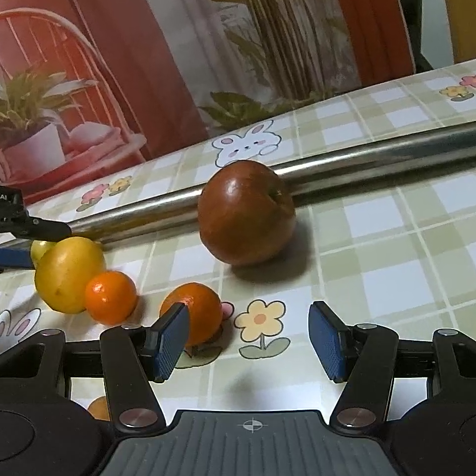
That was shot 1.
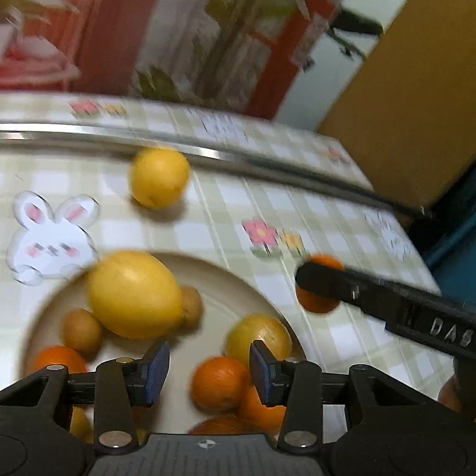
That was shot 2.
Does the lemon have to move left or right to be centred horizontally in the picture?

Right

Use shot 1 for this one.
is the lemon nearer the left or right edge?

Left

